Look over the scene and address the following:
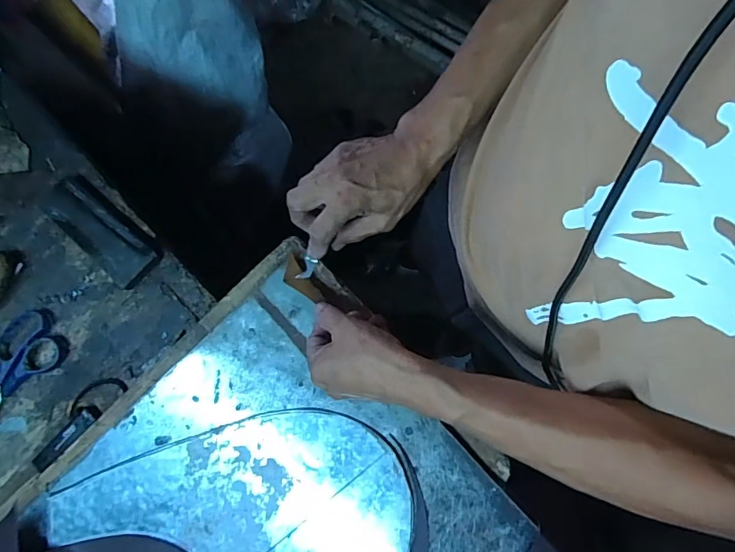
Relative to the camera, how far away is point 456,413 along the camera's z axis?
0.336 m

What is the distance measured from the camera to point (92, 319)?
522 mm

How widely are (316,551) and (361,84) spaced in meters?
1.315

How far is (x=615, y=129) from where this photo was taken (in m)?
0.226

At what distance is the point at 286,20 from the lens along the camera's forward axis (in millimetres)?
1417

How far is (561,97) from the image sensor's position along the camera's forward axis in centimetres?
27.2

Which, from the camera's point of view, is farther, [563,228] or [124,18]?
[124,18]

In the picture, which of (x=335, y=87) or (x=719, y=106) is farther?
(x=335, y=87)

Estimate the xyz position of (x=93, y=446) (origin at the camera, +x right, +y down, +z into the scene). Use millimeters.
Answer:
(-275, 171, 475)

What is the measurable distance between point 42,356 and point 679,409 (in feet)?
1.922

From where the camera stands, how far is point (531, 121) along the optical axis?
31.3cm

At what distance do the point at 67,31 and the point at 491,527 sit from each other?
4.165 ft

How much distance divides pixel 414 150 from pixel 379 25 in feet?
4.125

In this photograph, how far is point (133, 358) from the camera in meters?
0.510

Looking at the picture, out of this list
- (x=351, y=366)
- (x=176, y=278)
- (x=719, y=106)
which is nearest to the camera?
(x=719, y=106)

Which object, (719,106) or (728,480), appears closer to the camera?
(719,106)

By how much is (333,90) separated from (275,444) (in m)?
1.222

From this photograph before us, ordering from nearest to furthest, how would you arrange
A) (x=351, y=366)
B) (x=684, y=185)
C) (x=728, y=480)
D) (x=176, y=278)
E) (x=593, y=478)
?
(x=684, y=185) → (x=728, y=480) → (x=593, y=478) → (x=351, y=366) → (x=176, y=278)

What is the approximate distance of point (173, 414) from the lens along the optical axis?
471mm

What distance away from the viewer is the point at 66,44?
107.0cm

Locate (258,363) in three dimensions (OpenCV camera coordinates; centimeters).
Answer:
(-10.9, 8.7, 47.0)

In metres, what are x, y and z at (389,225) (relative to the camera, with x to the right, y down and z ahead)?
(0.020, -0.046, 0.431)

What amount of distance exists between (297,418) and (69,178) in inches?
14.85
